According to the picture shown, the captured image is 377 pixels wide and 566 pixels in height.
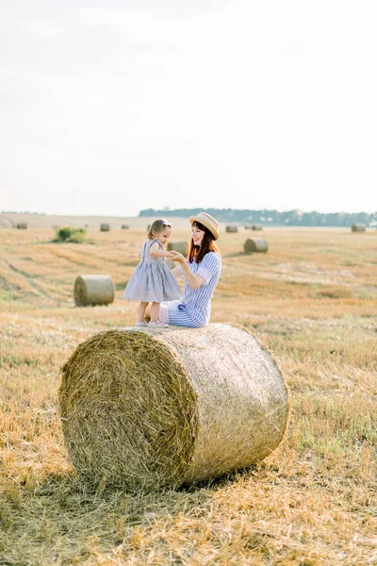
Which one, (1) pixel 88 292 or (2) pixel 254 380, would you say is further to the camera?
(1) pixel 88 292

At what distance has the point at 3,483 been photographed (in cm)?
580

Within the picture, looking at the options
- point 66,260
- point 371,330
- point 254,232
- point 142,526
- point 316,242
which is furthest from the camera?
point 254,232

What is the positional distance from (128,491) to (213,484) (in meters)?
0.71

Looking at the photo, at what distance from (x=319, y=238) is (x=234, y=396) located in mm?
40403

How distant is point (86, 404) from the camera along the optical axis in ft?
20.5

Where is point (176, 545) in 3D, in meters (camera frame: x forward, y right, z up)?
(4.73, -0.08, -1.75)

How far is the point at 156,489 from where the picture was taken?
5648mm

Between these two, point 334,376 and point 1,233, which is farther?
point 1,233

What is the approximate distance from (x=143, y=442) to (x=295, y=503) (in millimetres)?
1309

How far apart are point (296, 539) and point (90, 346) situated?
2.37 m

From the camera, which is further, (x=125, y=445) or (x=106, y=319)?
(x=106, y=319)

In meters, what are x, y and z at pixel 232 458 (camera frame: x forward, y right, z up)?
(5.95, 0.37, -1.48)

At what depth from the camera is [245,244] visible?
118 ft

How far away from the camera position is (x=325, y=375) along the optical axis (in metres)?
9.89

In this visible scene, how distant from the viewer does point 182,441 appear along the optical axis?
5574mm

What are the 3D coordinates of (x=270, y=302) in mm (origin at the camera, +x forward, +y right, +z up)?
(20531, 2393, -561)

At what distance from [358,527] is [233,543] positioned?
3.34ft

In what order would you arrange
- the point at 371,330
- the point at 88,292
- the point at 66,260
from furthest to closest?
the point at 66,260, the point at 88,292, the point at 371,330

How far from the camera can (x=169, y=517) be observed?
16.8 ft

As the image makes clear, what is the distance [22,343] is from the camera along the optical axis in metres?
11.8

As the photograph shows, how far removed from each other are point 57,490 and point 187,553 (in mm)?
1534

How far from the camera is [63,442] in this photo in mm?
6633
